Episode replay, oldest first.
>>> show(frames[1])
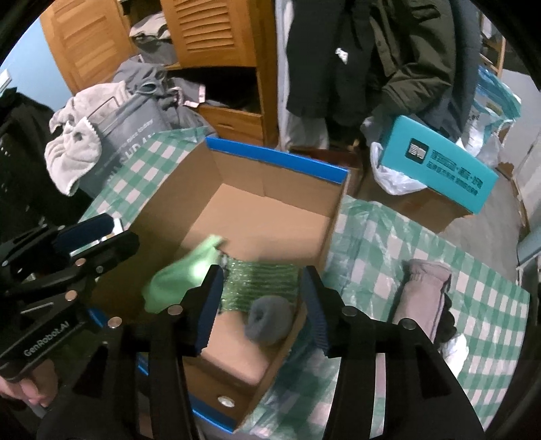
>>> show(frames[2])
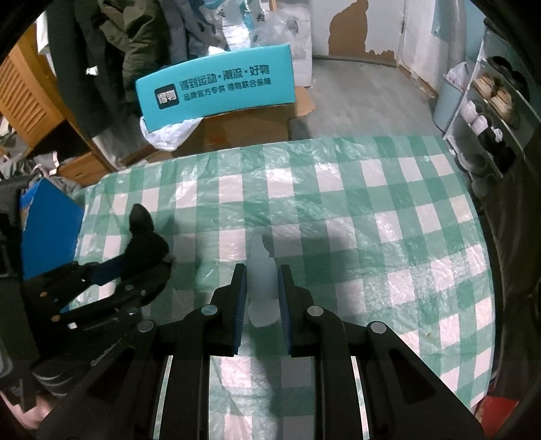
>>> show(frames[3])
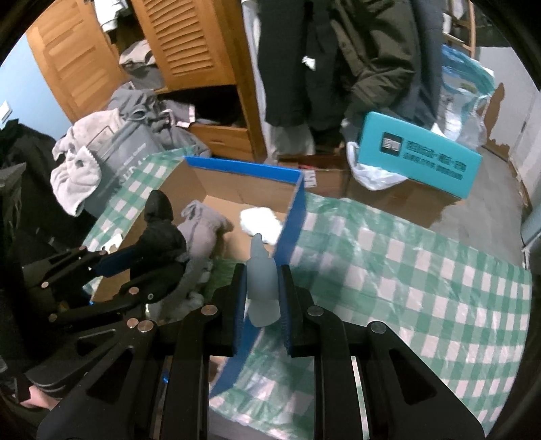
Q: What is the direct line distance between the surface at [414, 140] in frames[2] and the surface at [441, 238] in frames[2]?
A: Roughly 0.144 meters.
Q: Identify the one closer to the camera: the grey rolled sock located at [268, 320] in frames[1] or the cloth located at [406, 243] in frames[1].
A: The grey rolled sock is in front.
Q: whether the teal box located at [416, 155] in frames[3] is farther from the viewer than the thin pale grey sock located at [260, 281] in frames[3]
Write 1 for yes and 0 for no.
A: 1
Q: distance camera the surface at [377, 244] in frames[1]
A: 0.284 meters from the camera.
